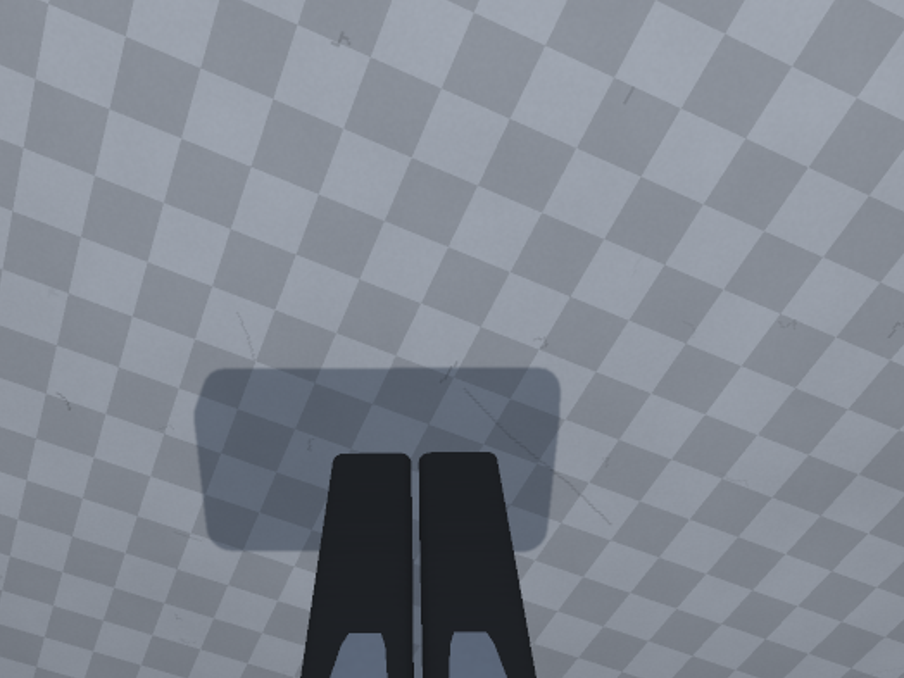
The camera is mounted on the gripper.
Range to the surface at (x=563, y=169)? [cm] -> 12.1
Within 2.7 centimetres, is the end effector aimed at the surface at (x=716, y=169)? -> No.
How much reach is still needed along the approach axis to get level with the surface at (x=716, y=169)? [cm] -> 4.5
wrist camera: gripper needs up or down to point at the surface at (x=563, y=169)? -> up
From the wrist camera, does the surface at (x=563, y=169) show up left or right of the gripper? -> right
